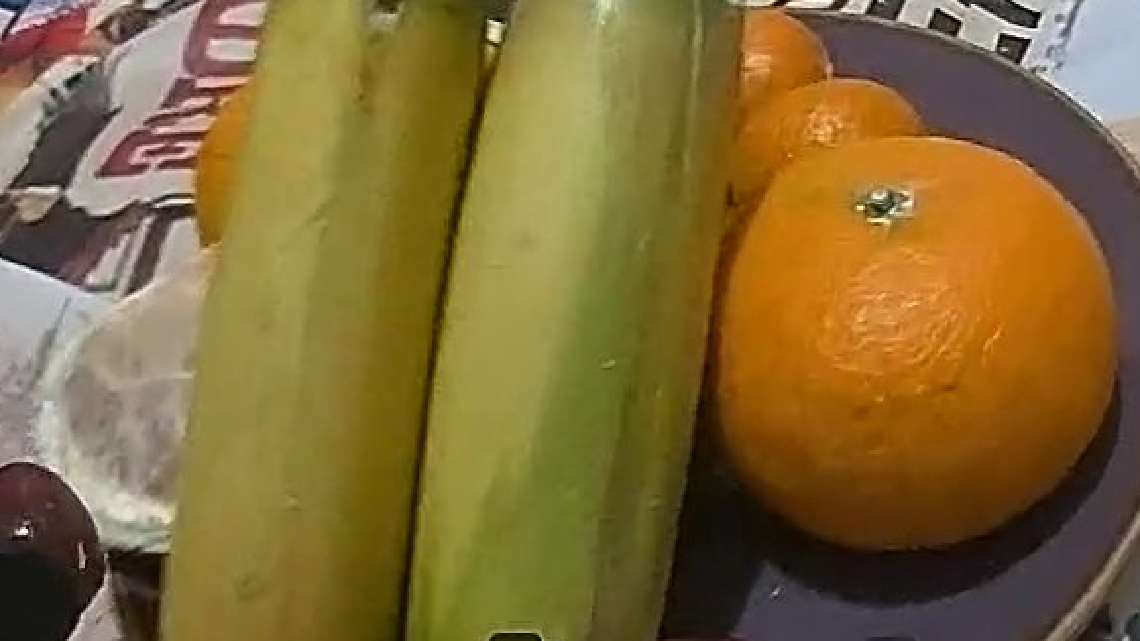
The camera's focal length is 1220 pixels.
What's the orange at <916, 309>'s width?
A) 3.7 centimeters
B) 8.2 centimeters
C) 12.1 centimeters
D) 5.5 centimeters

D) 5.5 centimeters

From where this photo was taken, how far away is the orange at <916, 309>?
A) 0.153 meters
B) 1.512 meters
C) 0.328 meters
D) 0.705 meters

A) 0.153 meters

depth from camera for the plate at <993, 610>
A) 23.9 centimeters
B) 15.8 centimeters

B) 15.8 centimeters

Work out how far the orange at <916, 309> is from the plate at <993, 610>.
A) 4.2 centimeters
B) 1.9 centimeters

A) 4.2 centimeters

